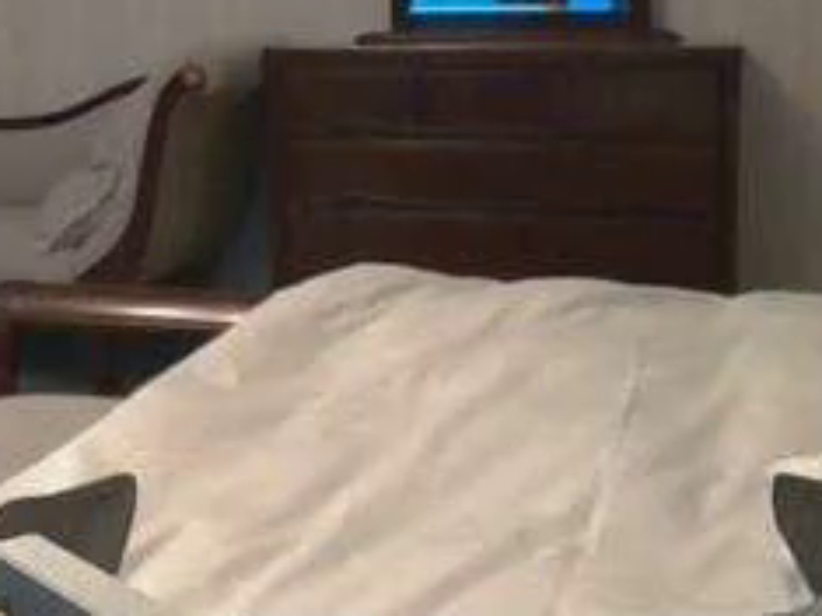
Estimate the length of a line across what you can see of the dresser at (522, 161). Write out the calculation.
Real size ≈ 111.4 cm
Edge pixels: (265, 158), (734, 165)
Apparent size = sqrt((734 - 265)^2 + (165 - 158)^2) = 469 px
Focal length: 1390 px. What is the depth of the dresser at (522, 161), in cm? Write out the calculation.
Depth = focal length * real size / apparent size = 1390 * 111.4 / 469 = 330.2 cm
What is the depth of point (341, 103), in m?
3.350
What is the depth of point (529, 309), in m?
1.637
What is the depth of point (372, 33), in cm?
377.0
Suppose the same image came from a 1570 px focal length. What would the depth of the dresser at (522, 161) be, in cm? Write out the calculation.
Depth = focal length * real size / apparent size = 1570 * 111.4 / 469 = 372.9 cm
